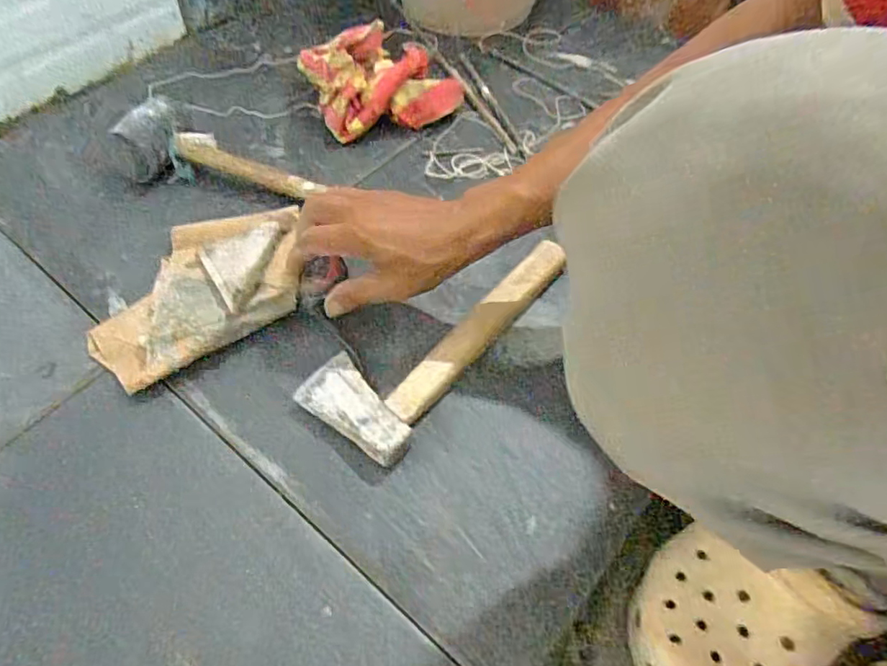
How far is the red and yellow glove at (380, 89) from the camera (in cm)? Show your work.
Edge pixels: (331, 134), (454, 78)
True span ≈ 16.2 cm
Span in pixels = √((454 − 331)² + (134 − 78)²) = 135 px
Focal length ≈ 570 px
Depth = focal length × true span ÷ span in pixels = 570 × 16.2 ÷ 135 = 68.4 cm
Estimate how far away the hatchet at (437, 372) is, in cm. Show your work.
Edge pixels: (550, 240), (365, 454)
True span ≈ 24.2 cm
Span in pixels = √((550 − 365)² + (454 − 240)²) = 283 px
Depth = focal length × true span ÷ span in pixels = 570 × 24.2 ÷ 283 = 48.7 cm
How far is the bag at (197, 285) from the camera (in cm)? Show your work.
Edge pixels: (87, 345), (296, 238)
True span ≈ 21.1 cm
Span in pixels = √((296 − 87)² + (345 − 238)²) = 235 px
Depth = focal length × true span ÷ span in pixels = 570 × 21.1 ÷ 235 = 51.2 cm
